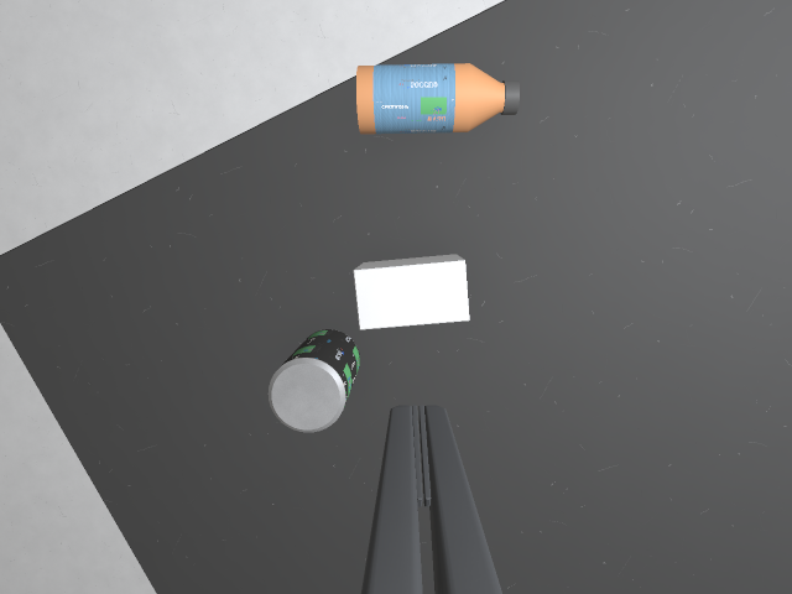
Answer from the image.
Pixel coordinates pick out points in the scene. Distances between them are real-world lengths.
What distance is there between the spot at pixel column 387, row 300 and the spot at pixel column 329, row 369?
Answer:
7.7 centimetres
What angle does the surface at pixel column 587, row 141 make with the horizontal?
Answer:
0°
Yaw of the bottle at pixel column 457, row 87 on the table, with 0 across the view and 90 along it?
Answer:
1°
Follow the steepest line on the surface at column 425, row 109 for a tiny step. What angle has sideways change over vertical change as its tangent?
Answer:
60°
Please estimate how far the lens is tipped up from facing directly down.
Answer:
9°
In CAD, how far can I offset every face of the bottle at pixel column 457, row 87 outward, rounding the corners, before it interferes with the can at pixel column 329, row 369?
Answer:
19.9 centimetres
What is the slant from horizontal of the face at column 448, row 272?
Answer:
0°
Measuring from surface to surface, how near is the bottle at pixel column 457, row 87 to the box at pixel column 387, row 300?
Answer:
11.7 centimetres
